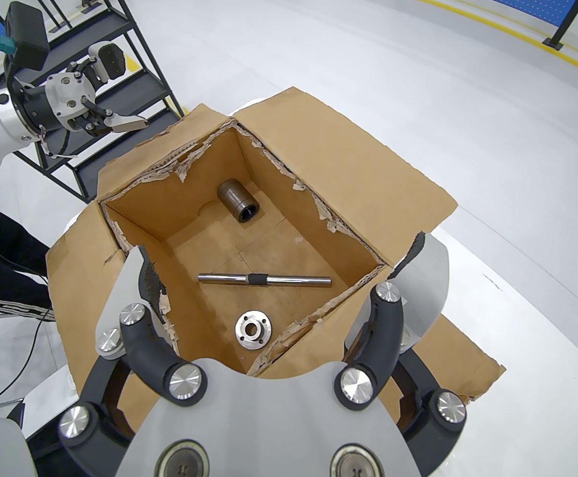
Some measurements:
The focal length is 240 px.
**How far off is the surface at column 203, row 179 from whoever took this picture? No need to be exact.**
16 in

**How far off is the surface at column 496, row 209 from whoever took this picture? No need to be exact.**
43 in

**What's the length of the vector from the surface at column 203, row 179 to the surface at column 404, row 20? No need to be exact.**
95 in

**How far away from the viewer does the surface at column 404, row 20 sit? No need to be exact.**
68 in

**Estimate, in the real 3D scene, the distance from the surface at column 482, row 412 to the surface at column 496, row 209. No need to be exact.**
44 in

